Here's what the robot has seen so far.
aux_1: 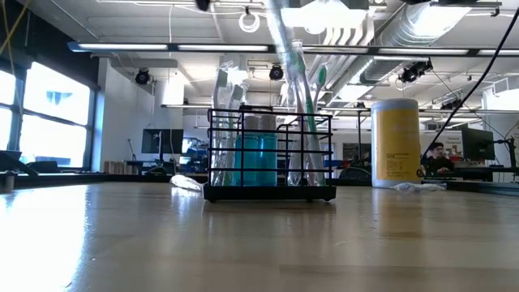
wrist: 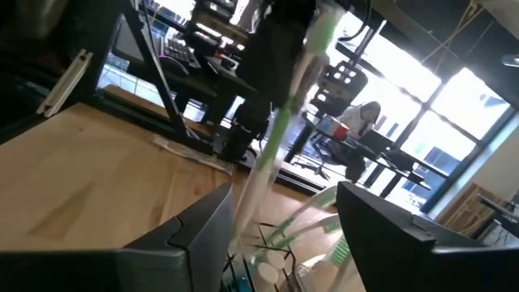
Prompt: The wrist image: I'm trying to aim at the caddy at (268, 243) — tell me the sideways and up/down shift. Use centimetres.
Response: 0.7 left; 15.2 down

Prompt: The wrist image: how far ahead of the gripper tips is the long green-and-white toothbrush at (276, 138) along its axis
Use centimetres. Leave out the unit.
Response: 8.4

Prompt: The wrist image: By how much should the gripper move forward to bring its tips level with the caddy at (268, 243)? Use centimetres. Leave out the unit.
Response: 14.5

